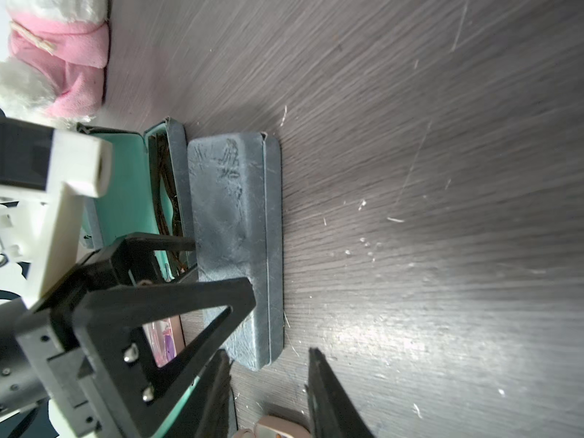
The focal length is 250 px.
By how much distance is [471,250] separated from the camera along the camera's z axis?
0.110 m

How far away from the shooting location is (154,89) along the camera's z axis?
0.272 m

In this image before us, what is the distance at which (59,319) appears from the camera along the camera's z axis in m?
0.105

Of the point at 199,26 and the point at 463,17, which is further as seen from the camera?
the point at 199,26

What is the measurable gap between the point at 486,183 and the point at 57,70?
47.7 centimetres

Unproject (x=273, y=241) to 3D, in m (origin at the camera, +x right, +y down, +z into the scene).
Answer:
(-0.014, 0.015, 0.170)

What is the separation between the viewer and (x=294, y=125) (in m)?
0.155

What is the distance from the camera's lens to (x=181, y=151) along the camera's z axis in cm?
22.7

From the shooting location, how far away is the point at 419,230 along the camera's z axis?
4.80 inches

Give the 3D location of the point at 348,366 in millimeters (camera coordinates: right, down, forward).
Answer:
(37, 91, 166)

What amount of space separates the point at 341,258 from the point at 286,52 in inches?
4.78

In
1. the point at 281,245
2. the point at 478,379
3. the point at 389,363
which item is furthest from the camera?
the point at 281,245

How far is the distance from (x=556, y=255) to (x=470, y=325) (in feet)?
0.136

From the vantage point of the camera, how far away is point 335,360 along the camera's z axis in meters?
0.171

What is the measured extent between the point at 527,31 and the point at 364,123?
60mm

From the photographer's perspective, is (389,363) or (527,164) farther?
(389,363)

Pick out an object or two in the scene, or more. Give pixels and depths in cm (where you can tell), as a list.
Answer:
- grey-blue glasses case (235,235)
- worktop (428,189): 11.6 cm

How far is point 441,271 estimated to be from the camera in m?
0.119
